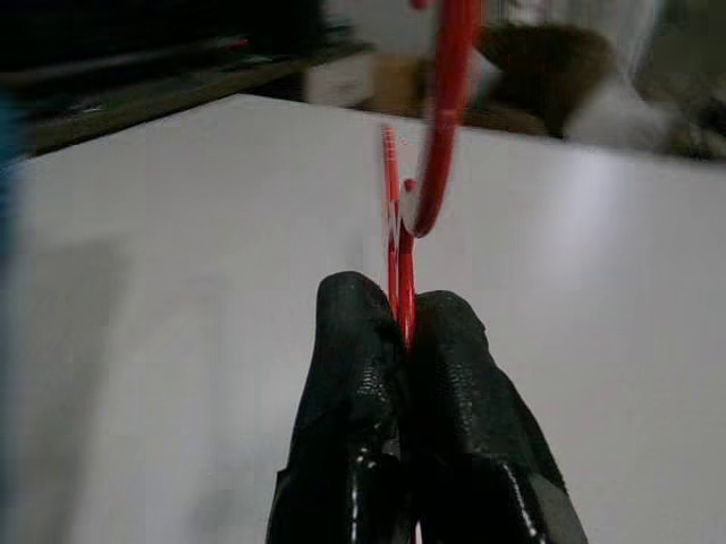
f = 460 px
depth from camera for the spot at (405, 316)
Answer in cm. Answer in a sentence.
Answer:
The camera is 8.5 cm from the spot at (405, 316).
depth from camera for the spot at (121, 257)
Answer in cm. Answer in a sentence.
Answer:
The camera is 32.5 cm from the spot at (121, 257).
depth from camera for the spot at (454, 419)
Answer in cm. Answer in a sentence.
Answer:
The camera is 6.1 cm from the spot at (454, 419).
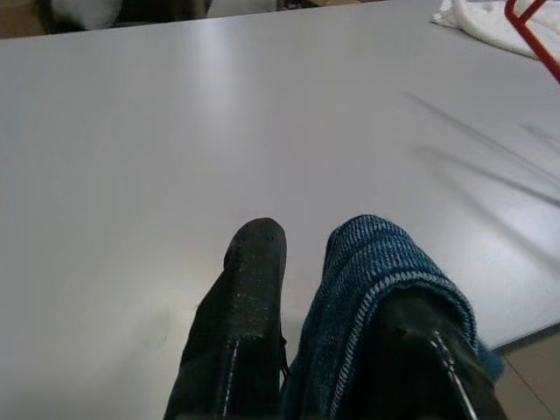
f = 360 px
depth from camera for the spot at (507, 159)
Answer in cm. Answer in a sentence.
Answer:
The camera is 26.0 cm from the spot at (507, 159).
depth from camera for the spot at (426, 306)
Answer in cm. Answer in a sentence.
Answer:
The camera is 6.1 cm from the spot at (426, 306).
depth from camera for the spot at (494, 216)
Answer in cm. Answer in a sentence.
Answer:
The camera is 22.0 cm from the spot at (494, 216).
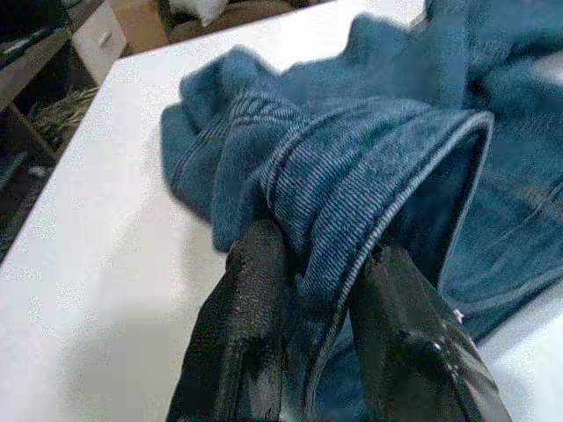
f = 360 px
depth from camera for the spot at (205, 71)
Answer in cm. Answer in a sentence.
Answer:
The camera is 25.7 cm from the spot at (205, 71).
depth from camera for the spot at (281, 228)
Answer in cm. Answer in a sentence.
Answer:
The camera is 8.7 cm from the spot at (281, 228).
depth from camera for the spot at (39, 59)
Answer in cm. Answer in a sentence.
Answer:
The camera is 88.9 cm from the spot at (39, 59).
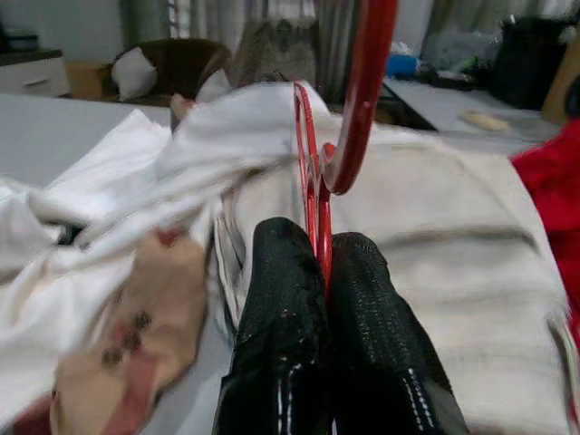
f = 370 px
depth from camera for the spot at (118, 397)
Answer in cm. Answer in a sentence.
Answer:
The camera is 18.4 cm from the spot at (118, 397).
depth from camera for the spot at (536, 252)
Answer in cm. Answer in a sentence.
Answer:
The camera is 20.9 cm from the spot at (536, 252).
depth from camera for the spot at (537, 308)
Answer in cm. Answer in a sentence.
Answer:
The camera is 18.7 cm from the spot at (537, 308).
